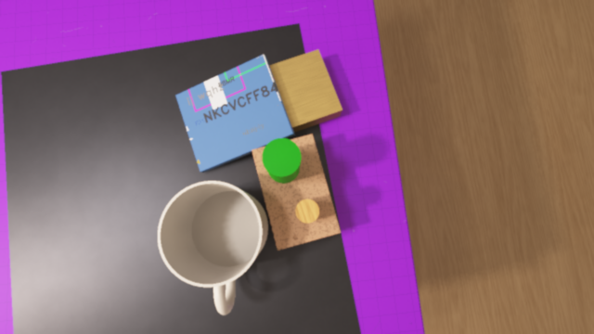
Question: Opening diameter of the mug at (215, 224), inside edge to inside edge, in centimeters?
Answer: around 9 cm

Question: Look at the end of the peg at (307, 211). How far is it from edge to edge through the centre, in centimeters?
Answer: around 2 cm

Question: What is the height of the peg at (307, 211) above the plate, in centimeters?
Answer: around 4 cm

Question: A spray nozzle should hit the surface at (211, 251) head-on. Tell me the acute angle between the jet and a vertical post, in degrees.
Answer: around 0 degrees

